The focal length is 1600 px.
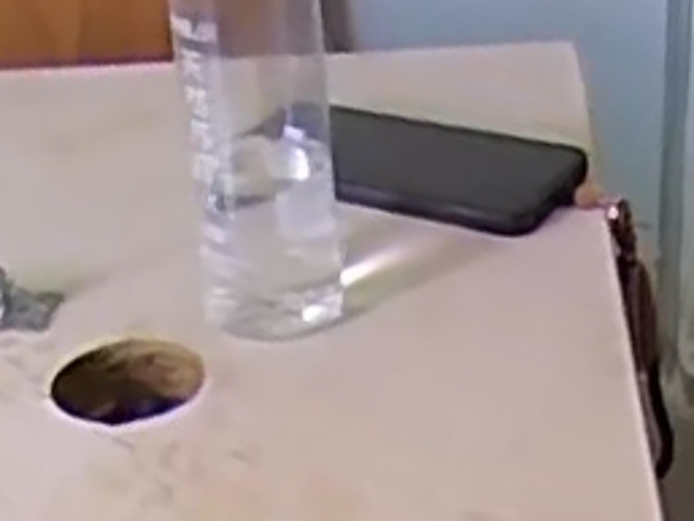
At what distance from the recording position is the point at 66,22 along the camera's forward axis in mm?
1471

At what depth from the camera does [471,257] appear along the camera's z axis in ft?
2.23

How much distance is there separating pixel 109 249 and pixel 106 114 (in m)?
0.15

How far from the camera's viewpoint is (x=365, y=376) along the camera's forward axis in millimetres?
589

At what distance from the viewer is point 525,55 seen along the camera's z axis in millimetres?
811

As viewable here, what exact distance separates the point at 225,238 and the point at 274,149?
47 millimetres

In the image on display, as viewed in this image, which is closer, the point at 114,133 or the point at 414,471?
the point at 414,471

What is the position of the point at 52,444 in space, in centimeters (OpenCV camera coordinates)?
(-10.7, 6.7, 57.4)

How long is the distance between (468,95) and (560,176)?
0.209 feet

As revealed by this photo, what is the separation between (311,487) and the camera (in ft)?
1.76

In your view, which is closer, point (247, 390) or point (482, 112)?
point (247, 390)

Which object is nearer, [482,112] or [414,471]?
[414,471]

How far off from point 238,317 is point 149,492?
0.10 metres

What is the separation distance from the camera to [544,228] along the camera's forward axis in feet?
2.26

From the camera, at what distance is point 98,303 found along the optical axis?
0.66 meters

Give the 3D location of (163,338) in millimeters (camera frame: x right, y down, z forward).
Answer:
(-73, 31, 631)

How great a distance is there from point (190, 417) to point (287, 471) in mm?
57

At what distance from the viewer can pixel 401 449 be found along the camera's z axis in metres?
0.56

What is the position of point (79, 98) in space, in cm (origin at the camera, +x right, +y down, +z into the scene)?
(-14.2, -8.6, 84.5)

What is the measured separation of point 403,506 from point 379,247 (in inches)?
7.01

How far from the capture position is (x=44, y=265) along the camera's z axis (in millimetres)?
689
